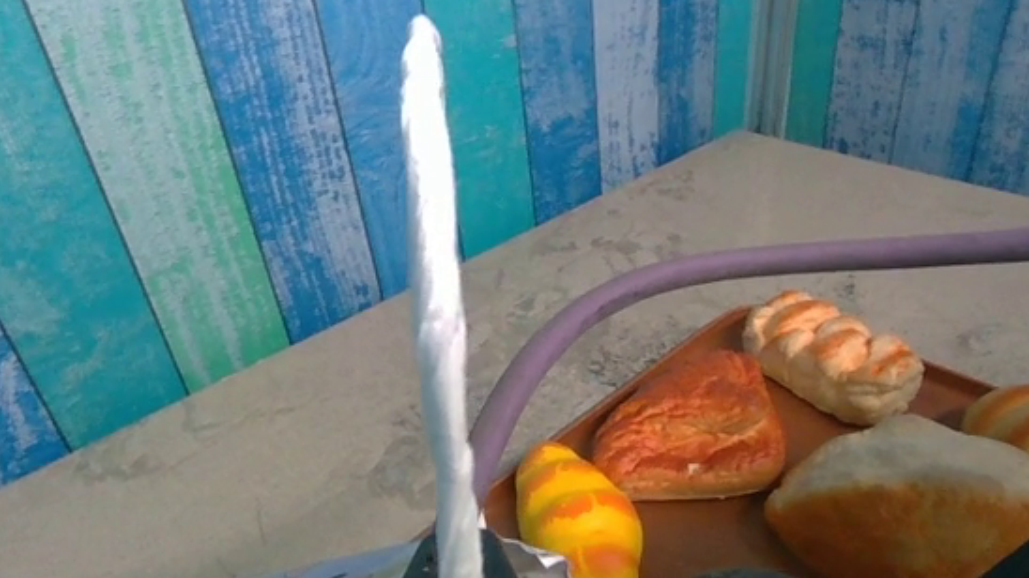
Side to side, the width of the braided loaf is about 2.5 inches.
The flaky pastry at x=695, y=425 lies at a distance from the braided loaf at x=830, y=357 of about 4.1 inches.
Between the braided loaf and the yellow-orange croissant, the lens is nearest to the yellow-orange croissant.
